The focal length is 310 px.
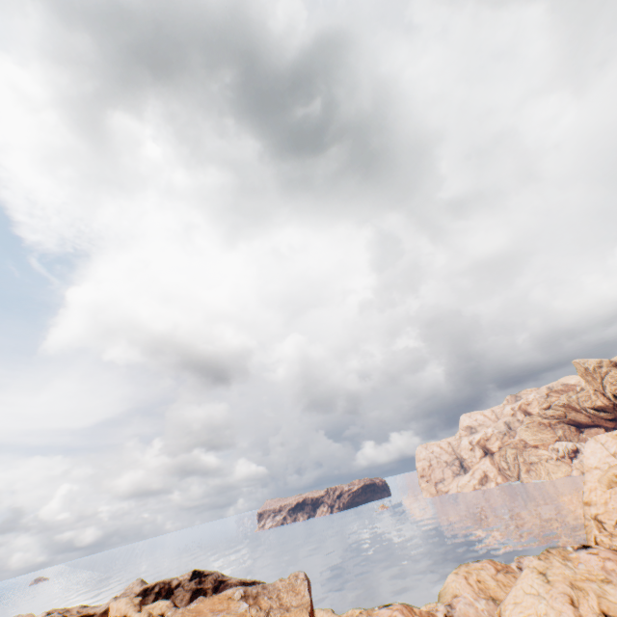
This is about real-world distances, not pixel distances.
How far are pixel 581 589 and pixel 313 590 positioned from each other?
80541 mm

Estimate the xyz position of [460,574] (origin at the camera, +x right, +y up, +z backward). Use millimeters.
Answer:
(20549, -35944, -41750)

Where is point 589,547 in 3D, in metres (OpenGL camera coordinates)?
(20.62, -17.51, -22.64)

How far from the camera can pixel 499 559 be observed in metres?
69.2

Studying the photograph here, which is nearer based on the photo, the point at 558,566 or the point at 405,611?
the point at 558,566

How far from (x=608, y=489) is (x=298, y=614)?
2555 inches

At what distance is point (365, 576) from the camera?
257 ft

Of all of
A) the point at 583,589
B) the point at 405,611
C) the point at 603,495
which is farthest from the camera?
the point at 603,495

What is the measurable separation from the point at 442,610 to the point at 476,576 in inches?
757

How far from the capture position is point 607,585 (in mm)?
19391

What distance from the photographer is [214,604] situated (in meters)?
46.0

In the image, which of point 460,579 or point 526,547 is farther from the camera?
point 526,547

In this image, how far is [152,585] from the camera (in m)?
78.3

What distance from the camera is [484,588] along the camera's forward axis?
1535 inches

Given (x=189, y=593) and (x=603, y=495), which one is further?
(x=189, y=593)

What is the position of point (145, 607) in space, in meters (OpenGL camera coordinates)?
(-35.95, -65.86, -67.88)

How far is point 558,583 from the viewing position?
66.2 ft

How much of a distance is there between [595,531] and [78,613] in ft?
376

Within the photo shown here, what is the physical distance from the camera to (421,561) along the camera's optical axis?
79.6 metres

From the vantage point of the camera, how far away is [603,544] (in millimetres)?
57094

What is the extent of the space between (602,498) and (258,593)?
71.6m

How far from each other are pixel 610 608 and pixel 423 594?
58.4 meters

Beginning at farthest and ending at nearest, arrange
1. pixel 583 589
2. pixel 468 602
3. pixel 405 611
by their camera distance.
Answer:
1. pixel 468 602
2. pixel 405 611
3. pixel 583 589
